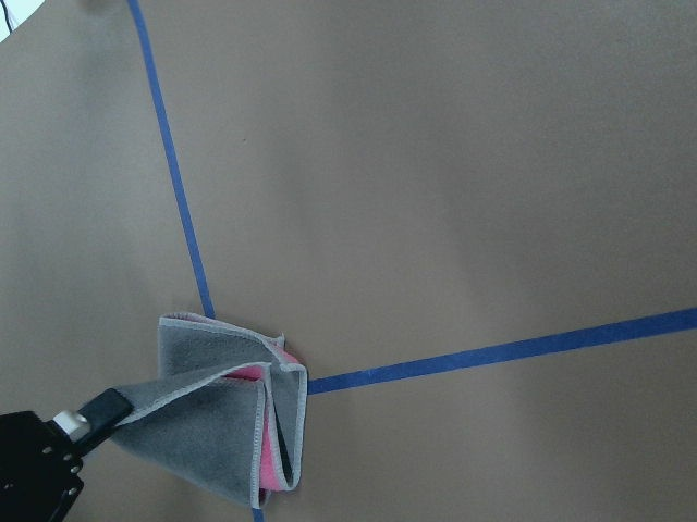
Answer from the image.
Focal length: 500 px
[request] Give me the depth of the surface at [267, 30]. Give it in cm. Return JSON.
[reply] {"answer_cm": 36.1}
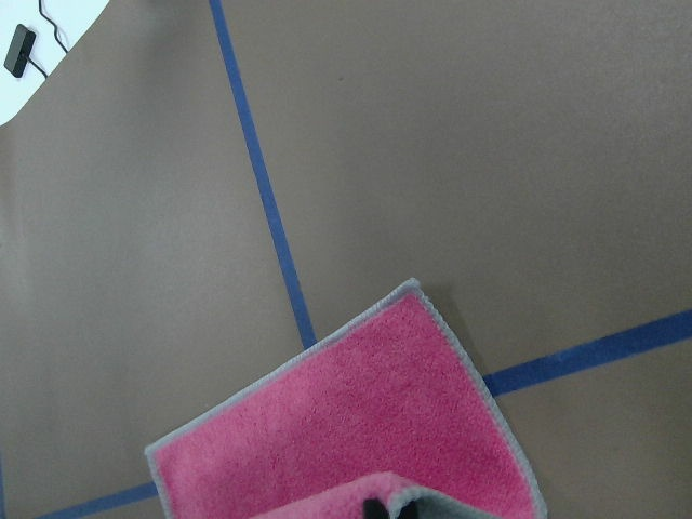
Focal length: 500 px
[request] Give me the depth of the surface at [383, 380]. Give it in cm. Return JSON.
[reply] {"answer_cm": 26.0}
